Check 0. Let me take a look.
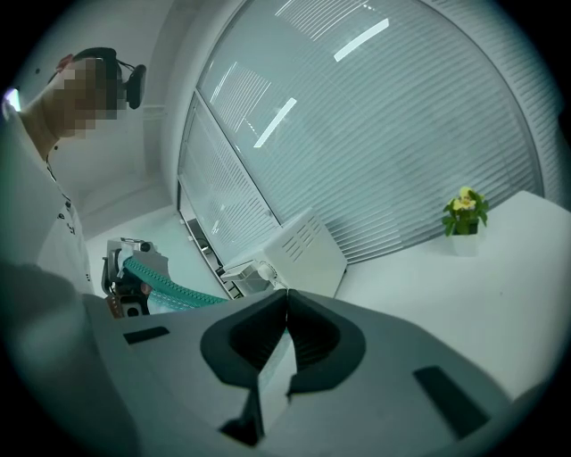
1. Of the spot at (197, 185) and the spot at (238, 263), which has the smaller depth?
The spot at (238, 263).
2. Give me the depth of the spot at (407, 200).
About 33.0 centimeters.
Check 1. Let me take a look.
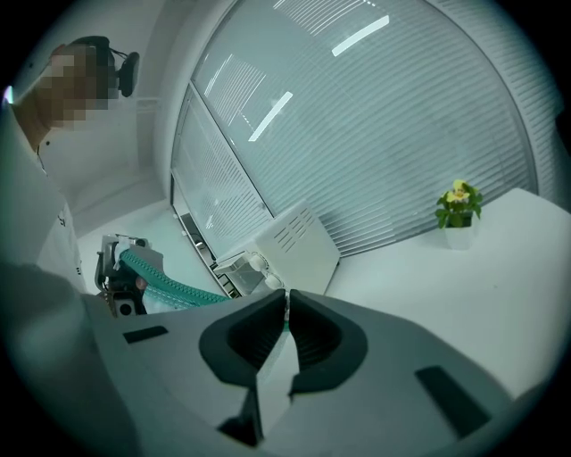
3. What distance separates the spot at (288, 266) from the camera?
About 30.7 centimeters.
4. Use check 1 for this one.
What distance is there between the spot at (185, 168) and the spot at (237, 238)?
About 92.9 centimeters.
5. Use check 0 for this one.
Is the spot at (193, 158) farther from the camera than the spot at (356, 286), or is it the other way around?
The spot at (193, 158).
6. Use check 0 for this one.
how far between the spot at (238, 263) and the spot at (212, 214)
About 91.3 centimeters.
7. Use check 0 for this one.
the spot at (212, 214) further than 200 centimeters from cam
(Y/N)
N.
